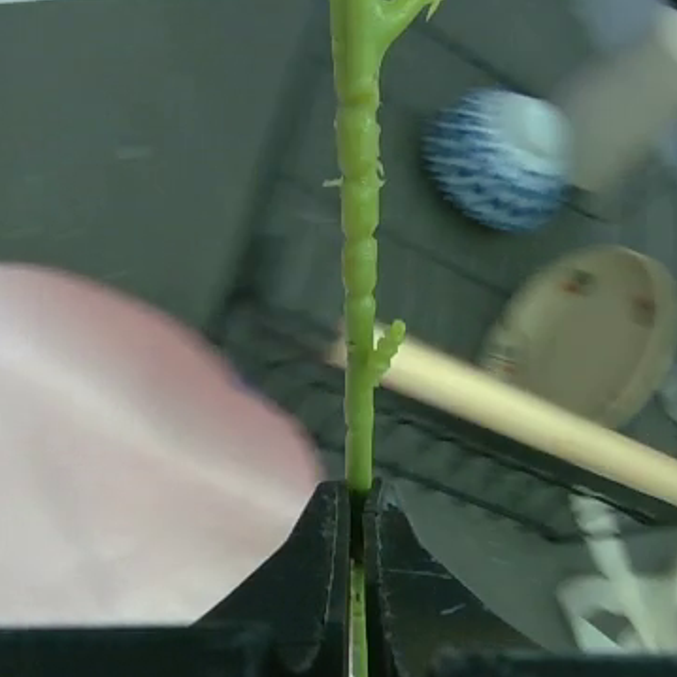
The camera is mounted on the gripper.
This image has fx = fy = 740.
To reach the wooden handle, which vertical direction in the picture must the blue-and-white bowl located at (498, 149) travel?
Answer: down
Does the blue-and-white bowl located at (498, 149) have to move farther from or closer to the camera to get to the wooden handle?
Answer: closer
Would the robot find the blue-and-white bowl located at (498, 149) narrow enough for its fingers, which open to 20 centimeters?
Answer: yes
Horizontal centring check: should the blue-and-white bowl located at (498, 149) move left or right, with the camera held still?
Answer: left
